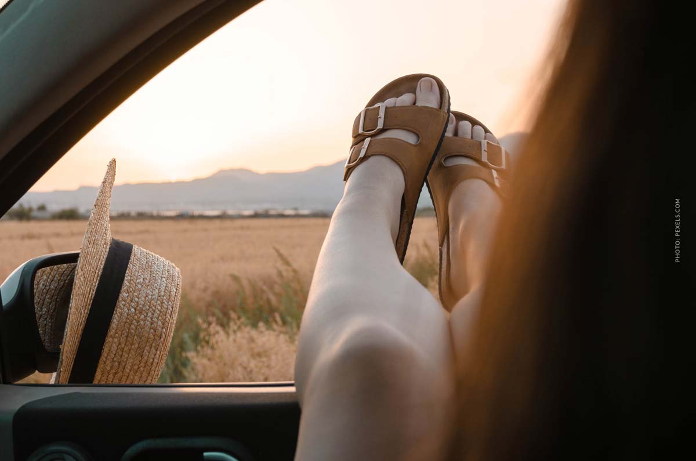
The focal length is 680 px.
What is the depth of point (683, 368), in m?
0.579
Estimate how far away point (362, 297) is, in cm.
72.8
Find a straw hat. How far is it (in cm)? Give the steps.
Position in the image: (110, 305)
Edge pixels: (110, 162), (112, 381)
Size in pixels = √((112 − 110)² + (381 − 162)²) = 219 px
True size ≈ 29.0 cm
Distance from the camera = focal length × true size ÷ size in pixels = 680 × 29.0 ÷ 219 = 90.0 cm
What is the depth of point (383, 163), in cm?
130.4
